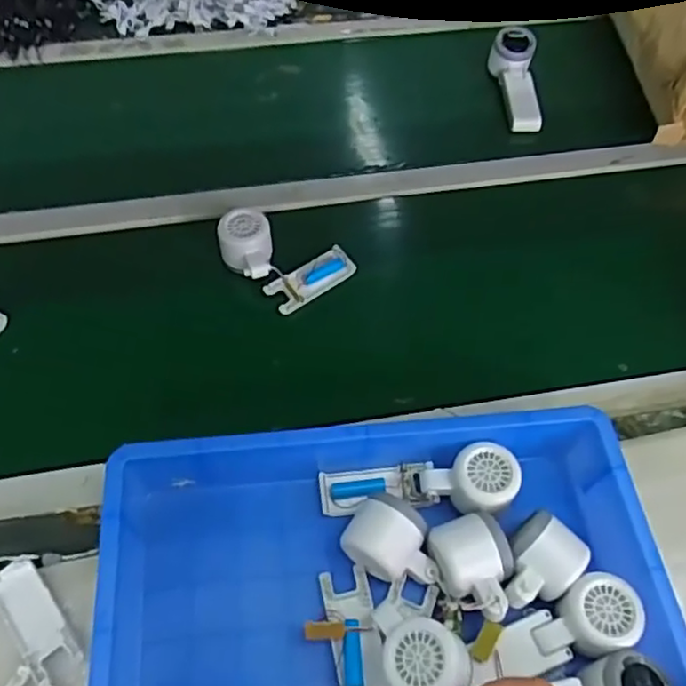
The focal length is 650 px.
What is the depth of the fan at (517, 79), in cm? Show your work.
Edges: (509, 26), (517, 133)
Physical size ≈ 15.1 cm
Size in pixels = √((517 − 509)² + (133 − 26)²) = 107 px
Depth = focal length × physical size ÷ size in pixels = 650 × 15.1 ÷ 107 = 91.7 cm
